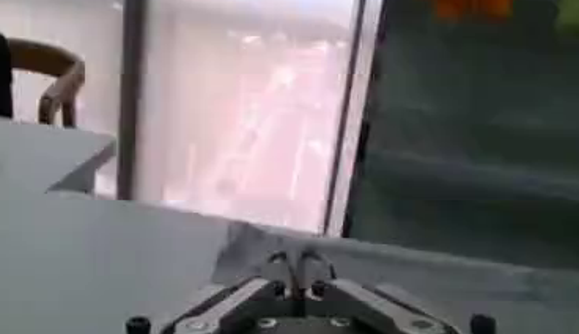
<question>Farther one, the grey cloth @ (545,319) or the spot at pixel (65,0)? Tell me briefly.</question>
<answer>The spot at pixel (65,0) is farther.</answer>
<question>380 centimetres — is the spot at pixel (16,19) closer than that to the camera? True or false?</question>
<answer>True</answer>
<question>Using depth, how far is the grey cloth @ (545,319) from the spot at pixel (16,19) in cm? Round it. Tell me briefly.</question>
<answer>I get 176 centimetres.</answer>
<question>Estimate how far the spot at pixel (302,170) lies from the spot at pixel (504,70) in the physical scene. Report lengths in cm. Round it. Tell me briefly.</question>
<answer>About 66 centimetres.</answer>
<question>Which one is less deep in the scene, the spot at pixel (8,128) or the spot at pixel (200,44)? Tell me briefly.</question>
<answer>The spot at pixel (8,128) is the nearer one.</answer>
<question>Camera distance of the spot at pixel (302,170) in cm? Round it. Tell me briefly.</question>
<answer>About 168 centimetres.</answer>
<question>Which one's nearer, the spot at pixel (206,268) or the spot at pixel (504,70)? Tell me briefly.</question>
<answer>The spot at pixel (206,268) sits closer.</answer>
